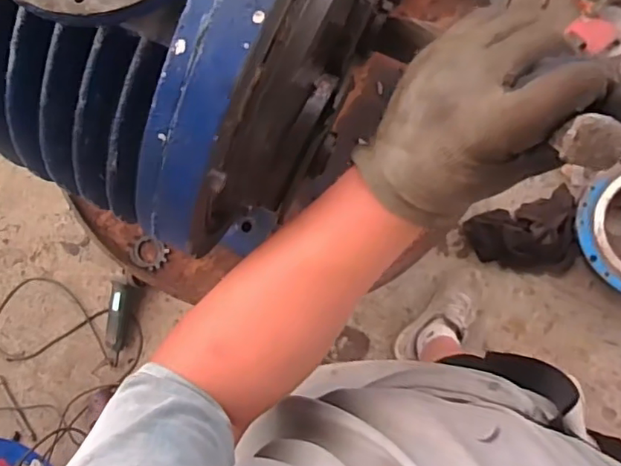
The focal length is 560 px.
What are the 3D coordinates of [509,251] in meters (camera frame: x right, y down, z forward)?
(0.474, 0.047, 1.534)

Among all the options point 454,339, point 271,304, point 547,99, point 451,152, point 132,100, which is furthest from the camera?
point 454,339

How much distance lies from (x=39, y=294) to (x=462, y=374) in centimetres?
140.2

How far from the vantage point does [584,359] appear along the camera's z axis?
159.2cm

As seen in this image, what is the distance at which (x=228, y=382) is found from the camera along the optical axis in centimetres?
41.0

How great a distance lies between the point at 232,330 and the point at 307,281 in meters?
0.067

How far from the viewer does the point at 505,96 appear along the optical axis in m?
0.294

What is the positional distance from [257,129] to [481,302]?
1278 mm

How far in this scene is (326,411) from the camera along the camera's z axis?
0.469 m

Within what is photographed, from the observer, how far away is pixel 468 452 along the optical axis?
39.6 cm

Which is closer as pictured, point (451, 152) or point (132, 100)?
point (451, 152)

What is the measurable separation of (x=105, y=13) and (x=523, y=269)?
4.629 ft

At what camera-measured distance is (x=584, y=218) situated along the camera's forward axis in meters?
1.512

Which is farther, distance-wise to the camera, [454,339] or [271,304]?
[454,339]

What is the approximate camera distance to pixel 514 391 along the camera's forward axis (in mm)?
516

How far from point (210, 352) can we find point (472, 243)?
1.268m

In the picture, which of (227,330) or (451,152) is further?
(227,330)

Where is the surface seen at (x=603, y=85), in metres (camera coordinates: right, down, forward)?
(0.131, -0.069, 0.294)

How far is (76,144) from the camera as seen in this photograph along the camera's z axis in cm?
37.9

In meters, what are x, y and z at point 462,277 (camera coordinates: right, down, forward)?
(0.370, 0.114, 1.552)

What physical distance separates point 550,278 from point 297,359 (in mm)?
1324

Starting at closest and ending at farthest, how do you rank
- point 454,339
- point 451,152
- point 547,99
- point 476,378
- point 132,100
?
point 547,99
point 451,152
point 132,100
point 476,378
point 454,339

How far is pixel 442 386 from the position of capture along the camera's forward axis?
519 mm
